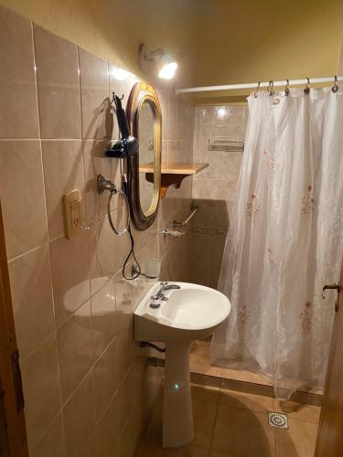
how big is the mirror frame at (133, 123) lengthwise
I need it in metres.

0.619 metres

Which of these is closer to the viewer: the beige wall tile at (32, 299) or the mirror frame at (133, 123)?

the beige wall tile

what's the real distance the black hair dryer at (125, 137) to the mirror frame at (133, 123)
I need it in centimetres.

16.7 centimetres

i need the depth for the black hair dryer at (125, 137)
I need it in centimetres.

152.3 centimetres

